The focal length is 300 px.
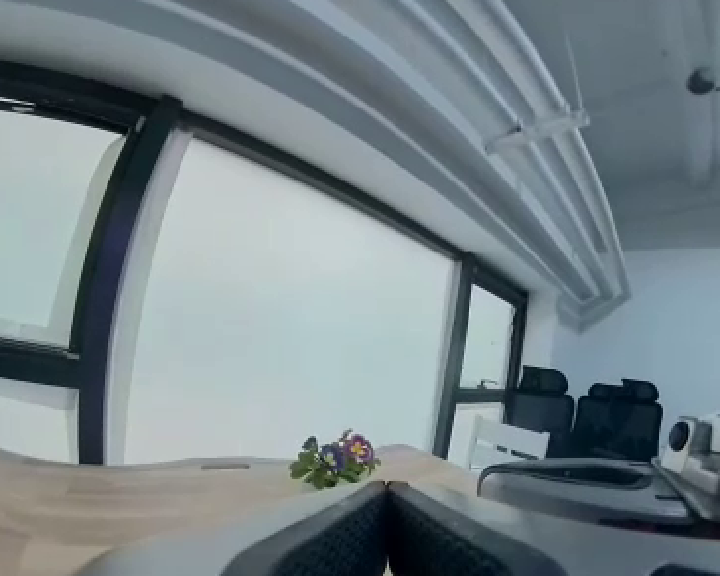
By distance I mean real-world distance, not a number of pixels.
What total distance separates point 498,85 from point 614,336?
8.862ft

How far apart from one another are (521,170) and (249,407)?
1529 mm

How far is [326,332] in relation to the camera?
49.52 inches

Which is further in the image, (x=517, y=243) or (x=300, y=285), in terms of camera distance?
(x=517, y=243)

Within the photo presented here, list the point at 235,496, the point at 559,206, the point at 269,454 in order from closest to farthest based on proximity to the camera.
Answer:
the point at 235,496 → the point at 269,454 → the point at 559,206

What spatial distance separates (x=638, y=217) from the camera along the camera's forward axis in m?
2.42

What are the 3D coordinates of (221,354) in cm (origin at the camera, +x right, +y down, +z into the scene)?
(-49.9, 22.5, 100.1)

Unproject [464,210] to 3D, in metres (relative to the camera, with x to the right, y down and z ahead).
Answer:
(0.482, -0.375, 1.353)

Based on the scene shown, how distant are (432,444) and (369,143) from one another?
5.191 ft

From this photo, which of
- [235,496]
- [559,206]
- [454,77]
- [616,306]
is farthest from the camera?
[616,306]

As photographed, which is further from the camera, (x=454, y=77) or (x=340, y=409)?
(x=340, y=409)

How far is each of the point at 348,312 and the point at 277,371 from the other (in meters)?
0.41

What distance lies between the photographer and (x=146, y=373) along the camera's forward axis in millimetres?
848

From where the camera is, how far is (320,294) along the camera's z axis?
125.6 centimetres

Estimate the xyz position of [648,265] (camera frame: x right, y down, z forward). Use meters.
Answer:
(2.817, -0.348, 2.248)

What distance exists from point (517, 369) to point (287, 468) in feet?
6.77

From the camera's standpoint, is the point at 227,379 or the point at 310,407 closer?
the point at 227,379

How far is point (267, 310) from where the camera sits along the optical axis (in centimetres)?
111.5

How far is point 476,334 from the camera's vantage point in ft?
6.19

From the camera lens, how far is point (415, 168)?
3.815 ft

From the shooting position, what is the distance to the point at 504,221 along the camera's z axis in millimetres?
1616

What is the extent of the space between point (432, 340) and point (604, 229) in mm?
1240

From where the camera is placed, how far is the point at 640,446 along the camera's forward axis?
1.39m
